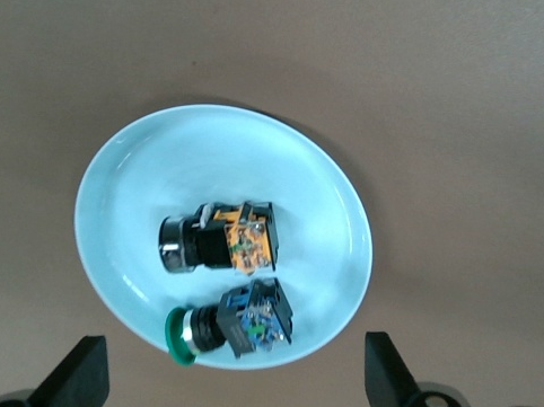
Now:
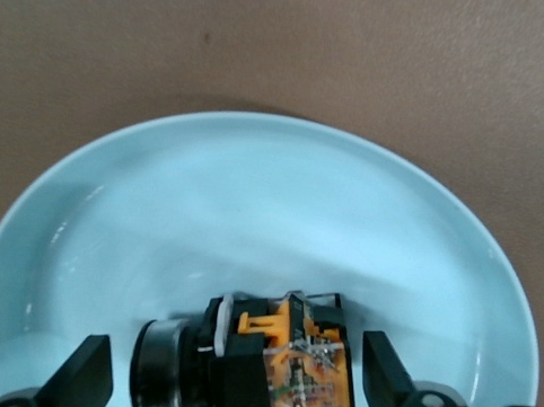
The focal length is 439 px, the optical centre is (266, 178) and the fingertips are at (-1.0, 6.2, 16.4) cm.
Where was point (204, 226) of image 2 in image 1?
[197, 164]
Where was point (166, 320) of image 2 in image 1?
[176, 216]
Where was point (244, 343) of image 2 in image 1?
[216, 223]
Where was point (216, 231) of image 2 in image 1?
[203, 167]
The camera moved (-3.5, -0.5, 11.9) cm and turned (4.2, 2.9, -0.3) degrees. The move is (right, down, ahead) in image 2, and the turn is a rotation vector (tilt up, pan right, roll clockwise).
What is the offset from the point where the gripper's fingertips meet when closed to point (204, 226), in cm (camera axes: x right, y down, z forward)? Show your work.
Same point in image 1: (197, 164)
Lens distortion: small
With the camera's turn undone = (197, 164) rotated by (-4.2, -2.9, 0.3) degrees = (174, 196)
Parallax in x = 174 - 204 = -30 px
Pixels from centre = 174 - 266 = -92 px
Depth = (focal length × move right - pixels from centre × move ahead) / parallax = (439 × (-3.5) - (-92) × 11.9) / (-30) = (-1536.5 - (-1094.8)) / (-30) = -441.7 / (-30) = 14.7 cm
Right of the camera = (x - centre x) × depth / focal length = (204 - 266) × 14.7 / 439 = -2.1 cm
Down from the camera = (y - centre y) × depth / focal length = (226 - 178) × 14.7 / 439 = 1.6 cm
From the fingertips = (right, down, depth) - fingertips = (-2.1, 1.6, 14.7) - (-1.0, 6.2, 16.4) = (-1.1, -4.6, -1.7) cm
Between the fingers? no
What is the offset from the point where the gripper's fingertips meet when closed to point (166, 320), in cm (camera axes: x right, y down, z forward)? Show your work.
Same point in image 1: (176, 216)
Lens distortion: small
With the camera's turn undone = (176, 216) rotated by (-4.2, -2.9, 0.3) degrees = (151, 249)
Parallax in y = 249 - 320 = -71 px
Pixels from centre = 249 - 178 = 71 px
Depth = (focal length × move down - pixels from centre × move ahead) / parallax = (439 × (-0.5) - 71 × 11.9) / (-71) = (-219.5 - 844.9) / (-71) = -1064.4 / (-71) = 15.0 cm
Right of the camera = (x - centre x) × depth / focal length = (166 - 266) × 15.0 / 439 = -3.4 cm
Down from the camera = (y - centre y) × depth / focal length = (320 - 178) × 15.0 / 439 = 4.9 cm
From the fingertips = (right, down, depth) - fingertips = (-3.4, 4.9, 15.0) - (-1.0, 6.2, 16.4) = (-2.4, -1.3, -1.4) cm
Between the fingers? maybe
